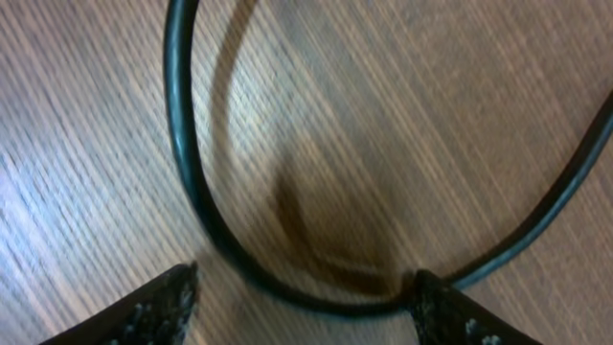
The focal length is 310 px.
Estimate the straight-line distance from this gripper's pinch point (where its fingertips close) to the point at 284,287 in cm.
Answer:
1.1

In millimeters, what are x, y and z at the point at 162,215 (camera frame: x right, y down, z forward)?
(-46, 13, 99)

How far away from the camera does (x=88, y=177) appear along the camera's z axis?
0.096 meters

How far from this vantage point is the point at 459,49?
0.355 feet

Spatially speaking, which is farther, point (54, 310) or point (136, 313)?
point (54, 310)

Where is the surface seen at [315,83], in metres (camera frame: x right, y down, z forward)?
(0.003, -0.030, 0.103)

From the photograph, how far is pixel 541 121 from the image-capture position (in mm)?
113

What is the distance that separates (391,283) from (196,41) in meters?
0.103

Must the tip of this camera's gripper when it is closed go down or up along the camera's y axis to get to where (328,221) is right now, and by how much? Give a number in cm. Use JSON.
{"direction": "up", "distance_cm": 1.7}

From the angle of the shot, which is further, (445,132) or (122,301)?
(445,132)

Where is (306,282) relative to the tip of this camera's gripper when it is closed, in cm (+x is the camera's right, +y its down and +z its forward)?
(0.1, 0.3, 0.9)

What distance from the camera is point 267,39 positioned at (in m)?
0.101

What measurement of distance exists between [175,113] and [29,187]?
52 mm

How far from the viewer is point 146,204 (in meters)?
0.098

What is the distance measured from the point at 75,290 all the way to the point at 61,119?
0.054m

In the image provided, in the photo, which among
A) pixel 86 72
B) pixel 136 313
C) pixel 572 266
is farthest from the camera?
pixel 572 266

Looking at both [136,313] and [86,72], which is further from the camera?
[86,72]

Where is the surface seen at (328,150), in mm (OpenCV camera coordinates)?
(7, -8, 104)

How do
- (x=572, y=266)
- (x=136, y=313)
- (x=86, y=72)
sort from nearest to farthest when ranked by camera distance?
(x=136, y=313), (x=86, y=72), (x=572, y=266)

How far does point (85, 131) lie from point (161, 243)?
0.042 metres

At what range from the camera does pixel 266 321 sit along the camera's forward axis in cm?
10.4

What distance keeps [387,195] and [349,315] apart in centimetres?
4.3

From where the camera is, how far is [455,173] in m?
0.110

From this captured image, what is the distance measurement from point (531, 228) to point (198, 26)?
0.134 meters

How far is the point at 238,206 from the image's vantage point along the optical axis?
0.102 m

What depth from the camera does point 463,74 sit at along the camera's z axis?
0.357 feet

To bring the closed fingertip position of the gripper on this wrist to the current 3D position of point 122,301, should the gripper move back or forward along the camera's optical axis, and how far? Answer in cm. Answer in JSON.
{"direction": "back", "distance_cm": 2.7}
